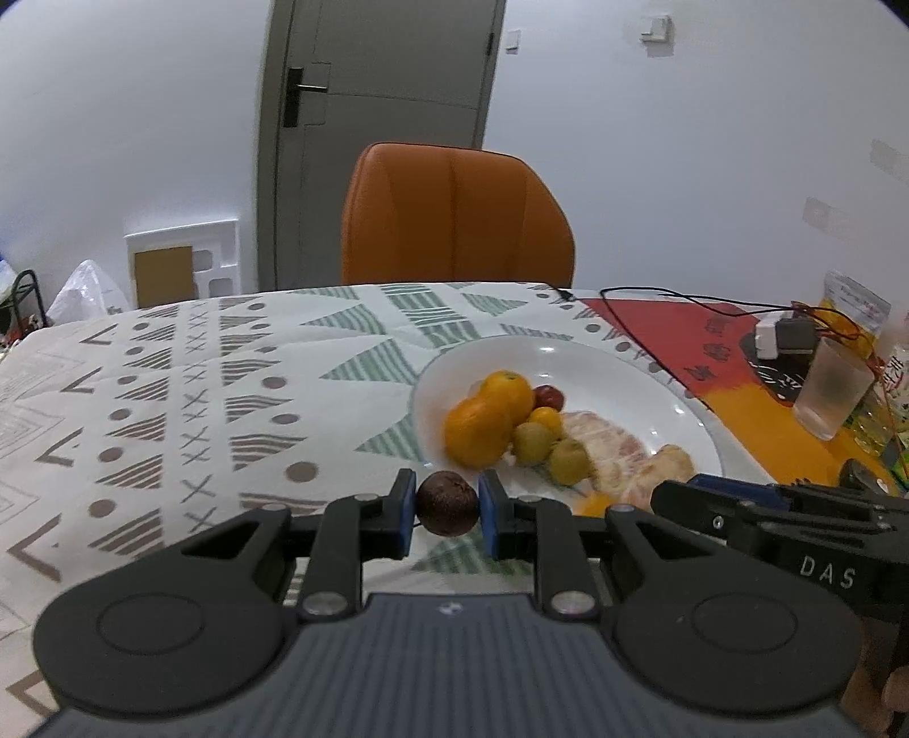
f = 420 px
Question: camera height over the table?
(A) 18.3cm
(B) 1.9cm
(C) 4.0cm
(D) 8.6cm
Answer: A

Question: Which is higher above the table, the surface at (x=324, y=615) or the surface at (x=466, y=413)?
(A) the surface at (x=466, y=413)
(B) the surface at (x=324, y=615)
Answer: B

